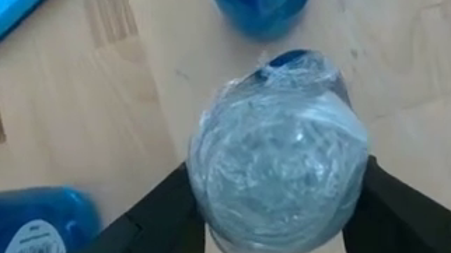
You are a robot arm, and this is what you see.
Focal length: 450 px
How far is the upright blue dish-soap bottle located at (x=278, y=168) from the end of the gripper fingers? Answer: Measured at the fingertips, my distance to the upright blue dish-soap bottle located at (x=278, y=168) is 2.2 cm.
